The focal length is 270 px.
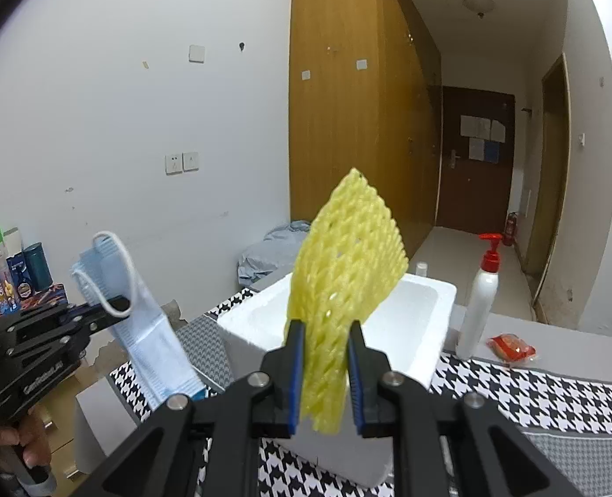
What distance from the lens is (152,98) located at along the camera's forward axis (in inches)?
33.51

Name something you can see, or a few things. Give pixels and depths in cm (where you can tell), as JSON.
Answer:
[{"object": "pump bottle", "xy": [478, 306], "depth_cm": 31.5}, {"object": "yellow foam net", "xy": [346, 288]}]

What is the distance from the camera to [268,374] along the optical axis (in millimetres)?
80

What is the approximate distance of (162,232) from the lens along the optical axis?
1.053 meters

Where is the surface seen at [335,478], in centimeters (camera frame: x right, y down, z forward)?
(2.5, 23.8, 20.2)

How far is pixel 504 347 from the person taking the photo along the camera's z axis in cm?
32.8

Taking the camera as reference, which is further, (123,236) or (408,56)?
(408,56)

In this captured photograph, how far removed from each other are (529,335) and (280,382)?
0.527 meters

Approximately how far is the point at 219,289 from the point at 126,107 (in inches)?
40.00

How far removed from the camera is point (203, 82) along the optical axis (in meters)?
1.017

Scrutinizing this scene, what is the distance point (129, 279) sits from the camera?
171 millimetres

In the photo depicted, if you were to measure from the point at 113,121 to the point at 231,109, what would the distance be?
0.611m

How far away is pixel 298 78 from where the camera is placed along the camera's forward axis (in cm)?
142.4

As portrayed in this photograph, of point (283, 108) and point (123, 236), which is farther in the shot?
point (283, 108)

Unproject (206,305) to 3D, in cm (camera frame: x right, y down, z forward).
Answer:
(-52.5, 29.6, 132.7)

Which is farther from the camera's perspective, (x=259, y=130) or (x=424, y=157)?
(x=424, y=157)

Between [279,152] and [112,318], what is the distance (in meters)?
1.550

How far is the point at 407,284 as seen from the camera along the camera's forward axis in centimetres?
27.5
